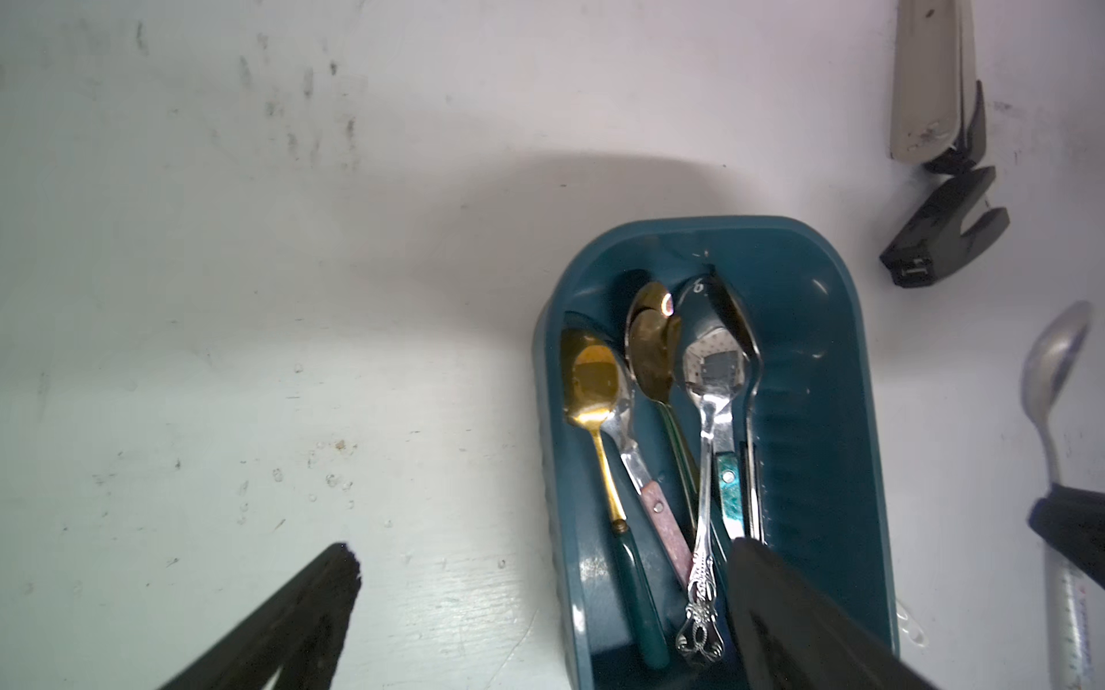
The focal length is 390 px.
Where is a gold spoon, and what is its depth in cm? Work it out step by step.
Location: (589, 365)
Edge pixels: (581, 331), (638, 649)
Span in pixels = √((638 − 581)² + (649 − 331)²) = 323 px
Physical span ≈ 17.0 cm
Distance = focal length × physical span ÷ span in pixels = 390 × 17.0 ÷ 323 = 20.5 cm
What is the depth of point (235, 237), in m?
0.172
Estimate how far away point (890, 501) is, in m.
0.287
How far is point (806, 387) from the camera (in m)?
0.215
